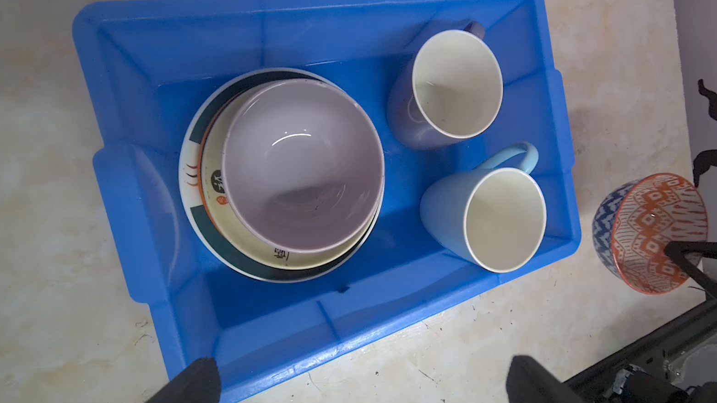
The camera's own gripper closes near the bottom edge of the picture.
> If you want to line up with the patterned bowl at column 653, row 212, is it a left or a right move?
Right, that's it.
> Is the light-blue mug at a distance of less than 50 cm from the tips of the gripper fingers? Yes or no?
Yes
> Along the approach axis only, how far from the fingertips to the blue plastic bin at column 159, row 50, in cm?
About 18.2 cm, forward only.
> Along the gripper's forward direction, how far do the fingertips have left to the patterned bowl, in cm?
Around 23.9 cm forward.
> What would it take, sideways and vertically, for the arm to point at the blue plastic bin, in cm?
About 13.9 cm left and 8.1 cm up.
